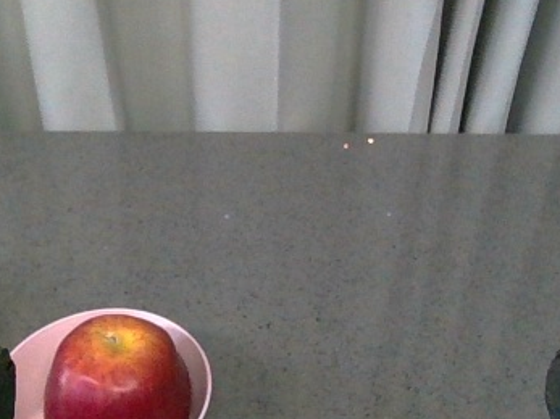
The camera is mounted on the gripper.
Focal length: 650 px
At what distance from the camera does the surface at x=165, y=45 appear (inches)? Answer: 27.0 inches.
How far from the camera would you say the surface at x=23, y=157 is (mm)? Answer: 666 millimetres.
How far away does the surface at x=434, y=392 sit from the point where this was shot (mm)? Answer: 412 millimetres.
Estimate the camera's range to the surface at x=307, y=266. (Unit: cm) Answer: 51.8 centimetres.
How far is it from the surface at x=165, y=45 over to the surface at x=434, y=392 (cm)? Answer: 45.7 centimetres.
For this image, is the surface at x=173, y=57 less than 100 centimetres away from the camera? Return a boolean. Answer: True
